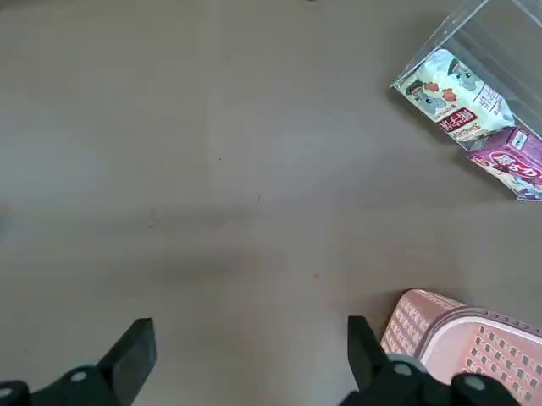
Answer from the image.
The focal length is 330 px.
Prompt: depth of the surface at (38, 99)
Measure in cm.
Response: Roughly 57.6 centimetres.

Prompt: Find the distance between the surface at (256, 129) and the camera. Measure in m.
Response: Roughly 0.580 metres.

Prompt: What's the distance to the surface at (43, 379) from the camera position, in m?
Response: Roughly 0.623 metres.

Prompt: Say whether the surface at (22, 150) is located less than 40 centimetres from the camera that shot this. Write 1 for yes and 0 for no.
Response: 0

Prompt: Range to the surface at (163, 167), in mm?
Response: Roughly 586 millimetres.

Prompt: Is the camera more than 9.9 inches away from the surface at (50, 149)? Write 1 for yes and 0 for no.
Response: 1

